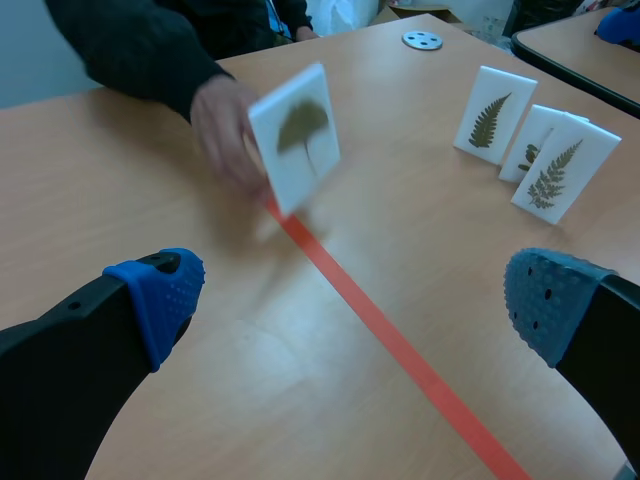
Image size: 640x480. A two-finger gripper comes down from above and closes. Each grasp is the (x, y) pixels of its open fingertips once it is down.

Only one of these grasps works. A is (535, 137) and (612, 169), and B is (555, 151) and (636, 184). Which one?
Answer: A

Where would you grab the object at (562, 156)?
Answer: [[536, 136], [613, 168]]

